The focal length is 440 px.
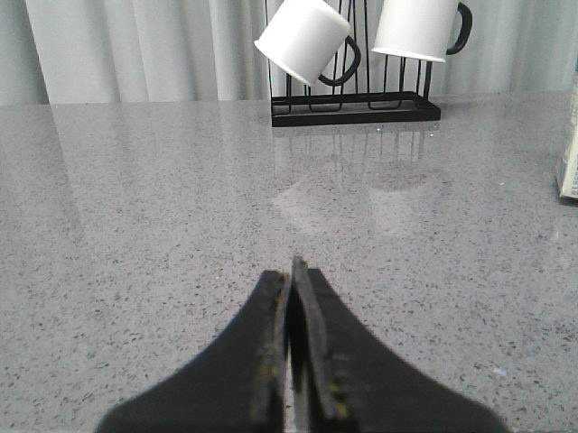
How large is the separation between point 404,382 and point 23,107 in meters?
0.834

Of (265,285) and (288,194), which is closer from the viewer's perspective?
(265,285)

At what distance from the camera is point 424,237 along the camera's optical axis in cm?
30.8

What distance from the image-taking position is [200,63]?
75.6cm

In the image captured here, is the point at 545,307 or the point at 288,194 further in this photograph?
the point at 288,194

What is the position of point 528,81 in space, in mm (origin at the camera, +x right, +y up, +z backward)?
(412, 198, -771)

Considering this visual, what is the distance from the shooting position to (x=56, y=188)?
0.416 meters

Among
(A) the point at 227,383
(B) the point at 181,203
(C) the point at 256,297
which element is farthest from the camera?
(B) the point at 181,203

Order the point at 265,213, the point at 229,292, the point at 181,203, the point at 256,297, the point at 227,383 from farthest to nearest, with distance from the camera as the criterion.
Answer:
the point at 181,203, the point at 265,213, the point at 229,292, the point at 256,297, the point at 227,383

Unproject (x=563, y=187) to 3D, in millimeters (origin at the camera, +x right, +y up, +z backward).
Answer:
(212, 7, -346)

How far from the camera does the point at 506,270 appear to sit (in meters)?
0.269

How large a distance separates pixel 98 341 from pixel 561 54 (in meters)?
0.820

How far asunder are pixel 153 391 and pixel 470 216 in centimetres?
31.5

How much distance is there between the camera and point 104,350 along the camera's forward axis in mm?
218

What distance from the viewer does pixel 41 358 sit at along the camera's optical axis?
21.4cm

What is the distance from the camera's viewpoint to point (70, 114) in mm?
690

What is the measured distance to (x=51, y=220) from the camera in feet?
1.154

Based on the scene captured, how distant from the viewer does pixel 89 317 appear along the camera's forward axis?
24.2 centimetres

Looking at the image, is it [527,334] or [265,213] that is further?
[265,213]

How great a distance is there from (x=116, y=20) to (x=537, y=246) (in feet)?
2.241

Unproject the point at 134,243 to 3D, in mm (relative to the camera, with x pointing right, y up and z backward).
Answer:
(-110, -33, -315)

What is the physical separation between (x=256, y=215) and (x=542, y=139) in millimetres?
358

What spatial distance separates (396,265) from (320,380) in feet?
0.710
